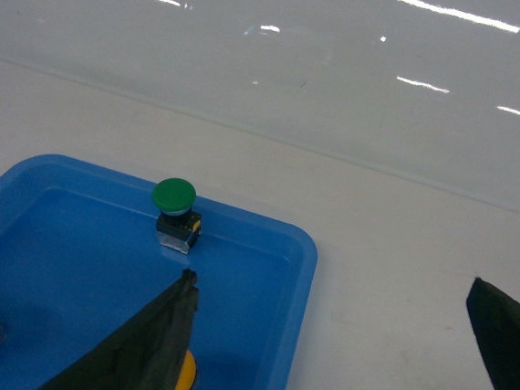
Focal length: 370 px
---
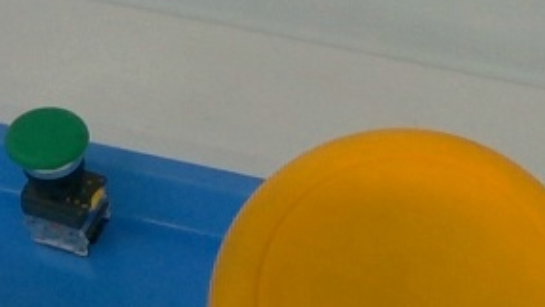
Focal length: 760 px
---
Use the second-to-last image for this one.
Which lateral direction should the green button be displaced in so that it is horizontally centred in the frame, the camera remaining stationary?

right

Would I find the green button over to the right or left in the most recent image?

left

